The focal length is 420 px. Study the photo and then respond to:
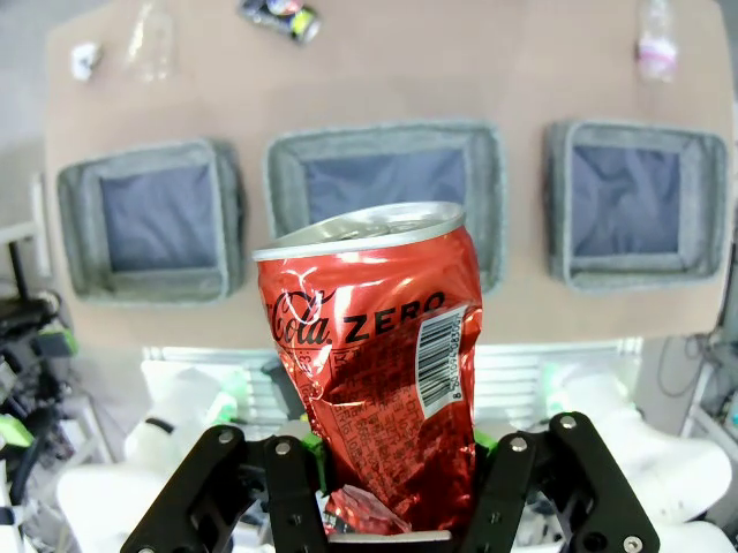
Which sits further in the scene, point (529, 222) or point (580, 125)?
point (529, 222)

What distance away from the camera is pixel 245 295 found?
619mm

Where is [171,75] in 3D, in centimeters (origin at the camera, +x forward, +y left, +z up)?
(52.7, 29.5, 31.5)

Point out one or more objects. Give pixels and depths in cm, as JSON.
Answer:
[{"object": "dented red soda can", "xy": [374, 379], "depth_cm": 10.1}]

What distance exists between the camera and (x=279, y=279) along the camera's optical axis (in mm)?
99

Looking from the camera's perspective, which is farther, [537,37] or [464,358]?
[537,37]

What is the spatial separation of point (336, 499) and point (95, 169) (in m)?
0.659

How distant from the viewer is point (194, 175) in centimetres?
56.5

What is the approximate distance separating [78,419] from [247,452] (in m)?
2.435

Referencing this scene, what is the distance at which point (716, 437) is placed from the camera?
1.352 metres

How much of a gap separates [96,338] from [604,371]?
0.980 meters

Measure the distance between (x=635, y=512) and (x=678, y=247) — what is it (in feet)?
2.140

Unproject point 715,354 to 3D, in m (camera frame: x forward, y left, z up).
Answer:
(1.457, -1.604, -0.315)

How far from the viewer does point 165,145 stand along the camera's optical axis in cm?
48.3

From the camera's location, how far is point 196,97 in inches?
21.13

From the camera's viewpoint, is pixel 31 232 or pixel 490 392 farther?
pixel 31 232

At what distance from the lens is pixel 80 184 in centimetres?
55.6

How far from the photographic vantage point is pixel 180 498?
8.8cm
